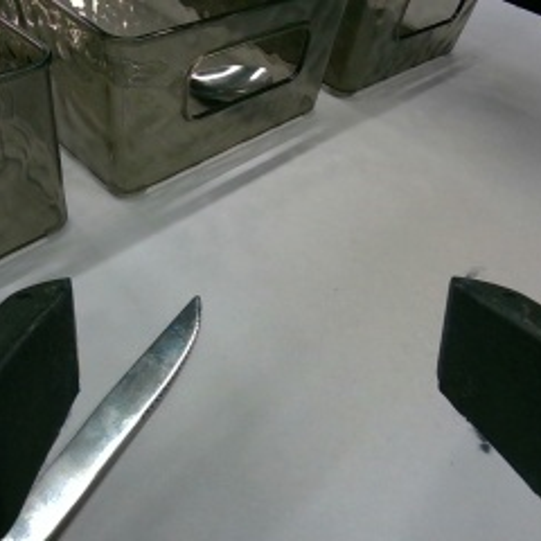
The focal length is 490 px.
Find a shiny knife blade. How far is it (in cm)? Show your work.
Pixel: (73, 474)
Edge pixels: (93, 411), (129, 439)
Apparent size = sqrt((129 - 93)**2 + (439 - 411)**2) = 46 px
Physical size ~ 1.5 cm
Distance from the camera = focal length * physical size / apparent size = 490 * 1.5 / 46 = 16.0 cm
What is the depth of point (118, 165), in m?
0.219
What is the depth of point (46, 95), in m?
0.168
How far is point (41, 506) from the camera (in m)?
0.141
